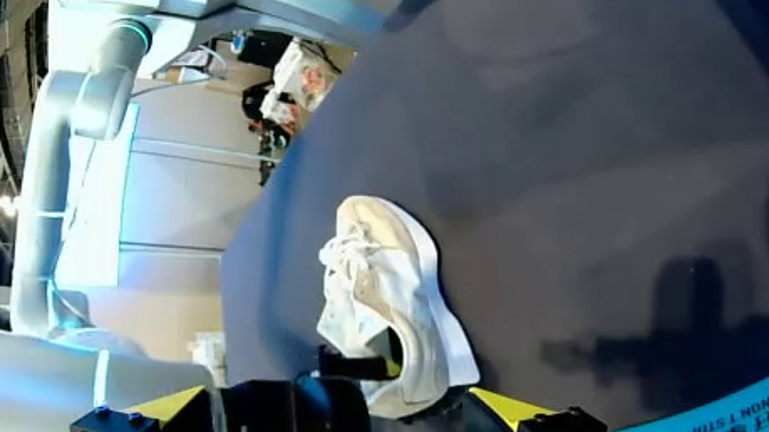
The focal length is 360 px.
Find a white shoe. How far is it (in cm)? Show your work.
Position in the image: (381, 257)
Edges: (317, 327), (437, 286)
Size in the image = √((437 - 317)² + (327 - 286)²) = 127 px
Physical size ≈ 13.8 cm
Depth = focal length · physical size / size in the image = 360 · 13.8 / 127 = 39.1 cm
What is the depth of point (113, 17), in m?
0.507
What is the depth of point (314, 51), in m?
2.194
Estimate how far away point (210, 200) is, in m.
2.520
